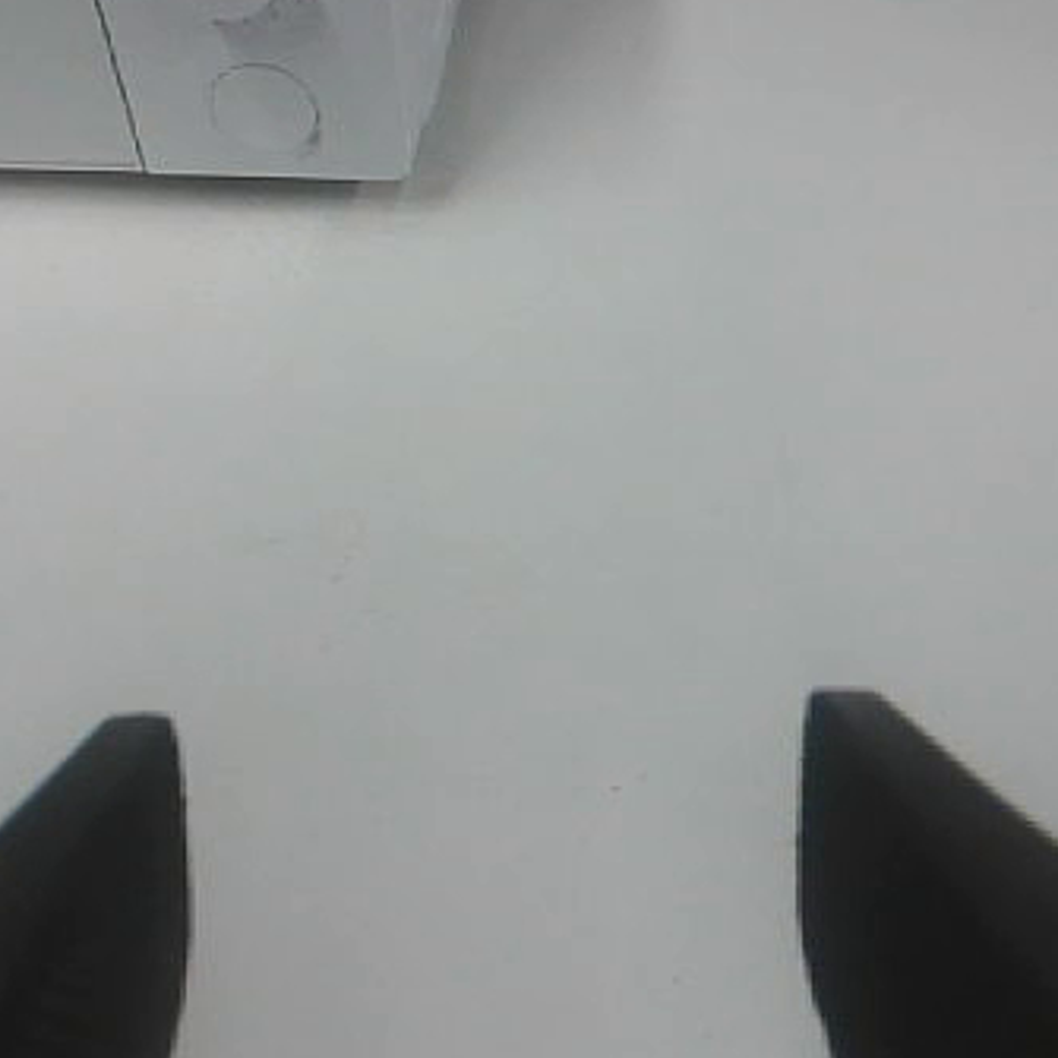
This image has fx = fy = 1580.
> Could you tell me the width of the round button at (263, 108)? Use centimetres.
3.3 centimetres.
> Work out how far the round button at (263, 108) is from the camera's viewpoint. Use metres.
0.497 metres.
